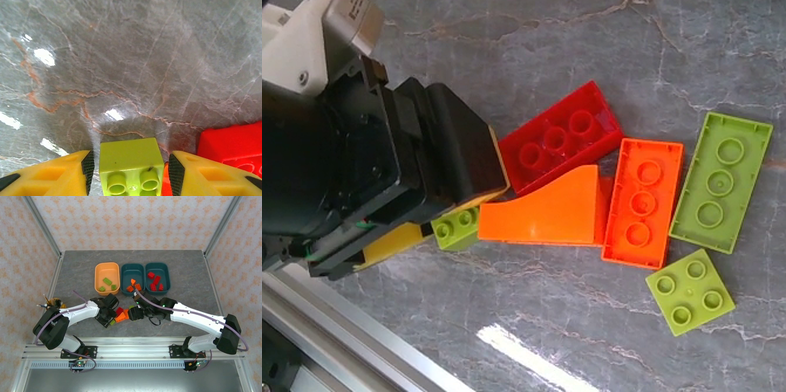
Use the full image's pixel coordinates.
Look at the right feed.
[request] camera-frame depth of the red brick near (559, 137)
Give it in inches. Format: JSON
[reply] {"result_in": 9.5}
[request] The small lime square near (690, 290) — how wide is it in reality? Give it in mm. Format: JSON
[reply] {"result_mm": 31}
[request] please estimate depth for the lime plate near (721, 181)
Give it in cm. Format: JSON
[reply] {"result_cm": 22.3}
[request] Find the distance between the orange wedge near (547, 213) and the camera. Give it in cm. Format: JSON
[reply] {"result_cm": 22.8}
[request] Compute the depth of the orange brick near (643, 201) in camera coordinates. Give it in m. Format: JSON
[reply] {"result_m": 0.234}
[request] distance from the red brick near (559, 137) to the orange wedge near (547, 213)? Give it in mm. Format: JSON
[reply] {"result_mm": 44}
